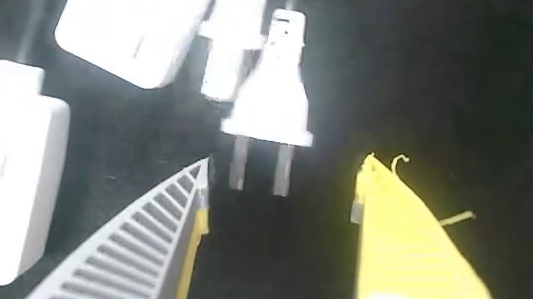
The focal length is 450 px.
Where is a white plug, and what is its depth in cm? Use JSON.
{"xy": [7, 129], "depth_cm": 11.5}
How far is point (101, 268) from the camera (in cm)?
8.6
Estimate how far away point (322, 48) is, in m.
0.14
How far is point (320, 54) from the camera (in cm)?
13.7
